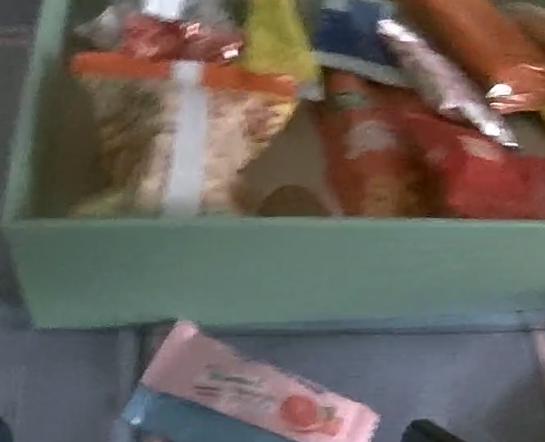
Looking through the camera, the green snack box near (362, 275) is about 19.4 centimeters away.
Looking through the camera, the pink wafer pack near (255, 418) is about 17.5 centimeters away.
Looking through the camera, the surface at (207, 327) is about 20.5 centimeters away.
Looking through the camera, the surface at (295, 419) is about 17.7 centimeters away.
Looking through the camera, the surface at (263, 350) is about 20.4 centimeters away.
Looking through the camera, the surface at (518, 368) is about 21.8 centimeters away.
